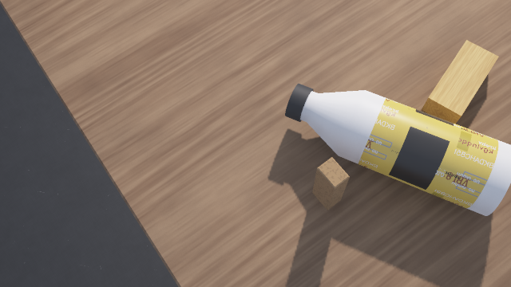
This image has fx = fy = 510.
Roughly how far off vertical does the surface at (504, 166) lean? 88°.
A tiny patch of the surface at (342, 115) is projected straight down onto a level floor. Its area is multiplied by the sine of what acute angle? 59°.
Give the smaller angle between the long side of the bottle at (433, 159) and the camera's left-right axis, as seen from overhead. 25°.
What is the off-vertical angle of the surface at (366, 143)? 44°.
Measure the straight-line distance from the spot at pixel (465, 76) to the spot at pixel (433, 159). 10.4 cm.
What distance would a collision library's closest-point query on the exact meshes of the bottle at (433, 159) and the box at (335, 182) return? 1.8 cm.
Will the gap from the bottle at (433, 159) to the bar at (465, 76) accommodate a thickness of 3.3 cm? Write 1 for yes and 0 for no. 0
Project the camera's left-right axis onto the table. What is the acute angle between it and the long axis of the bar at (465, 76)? 54°.
